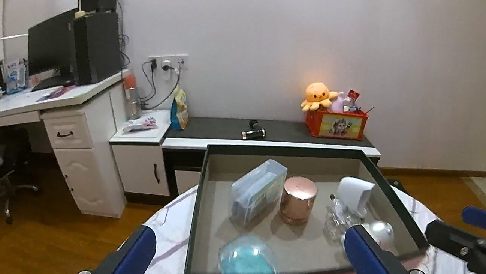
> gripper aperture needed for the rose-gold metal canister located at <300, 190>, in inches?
1.7 inches.
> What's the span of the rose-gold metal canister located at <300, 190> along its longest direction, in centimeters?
6.6 centimeters.
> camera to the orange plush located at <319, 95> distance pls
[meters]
1.171 meters.
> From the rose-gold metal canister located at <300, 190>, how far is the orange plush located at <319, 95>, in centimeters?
101.1 centimeters.
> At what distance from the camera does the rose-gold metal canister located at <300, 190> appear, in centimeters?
29.2 centimeters.
